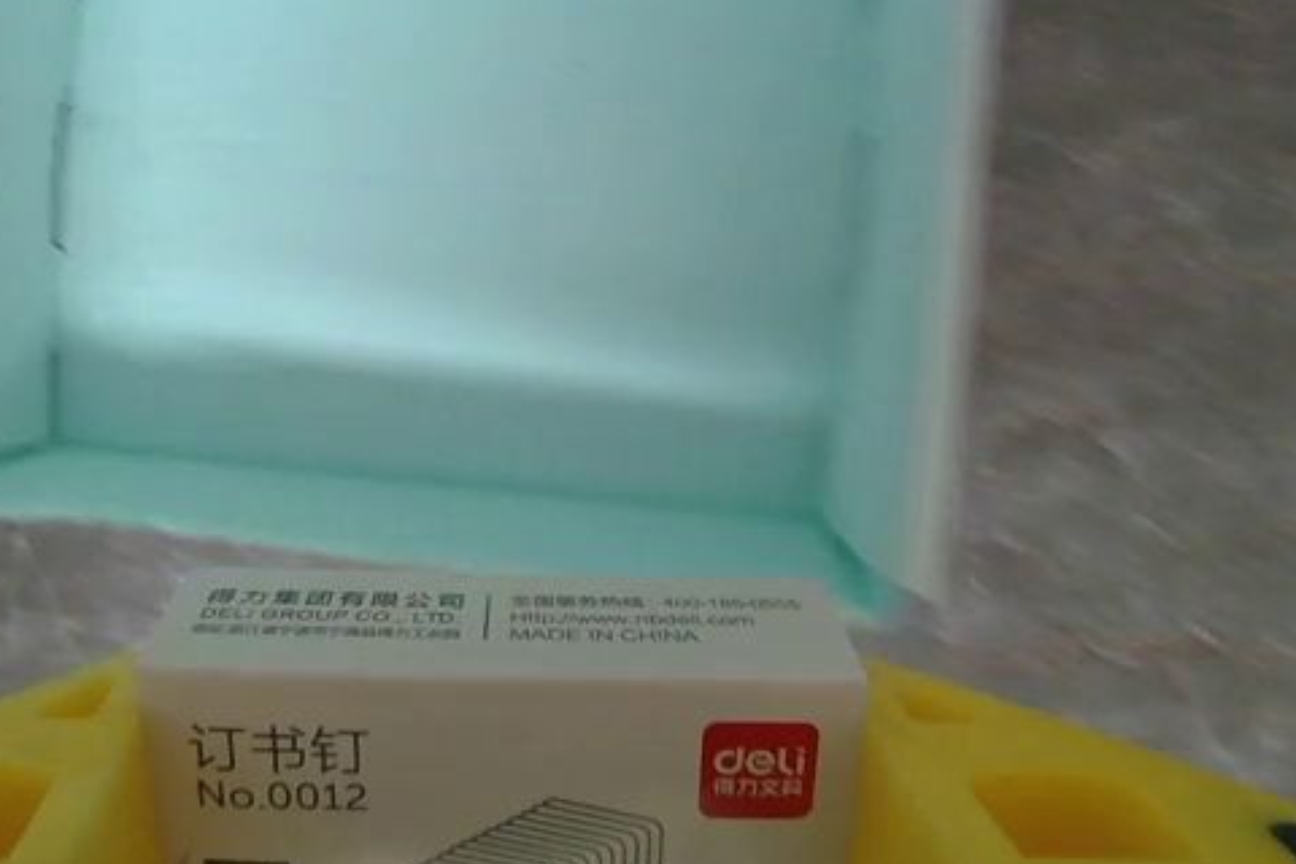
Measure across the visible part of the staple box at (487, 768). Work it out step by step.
Physical size ~ 4.9 cm
Endpoints: (157, 768), (857, 768)
Size in the image = 857 - 157 = 700 px
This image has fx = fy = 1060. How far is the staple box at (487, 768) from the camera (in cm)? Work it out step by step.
Depth = focal length * physical size / size in the image = 1060 * 4.9 / 700 = 7.4 cm
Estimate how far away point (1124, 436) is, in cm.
16.5
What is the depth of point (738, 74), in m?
0.172
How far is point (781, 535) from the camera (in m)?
0.169
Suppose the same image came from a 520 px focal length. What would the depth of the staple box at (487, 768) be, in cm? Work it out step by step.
Depth = focal length * physical size / size in the image = 520 * 4.9 / 700 = 3.6 cm
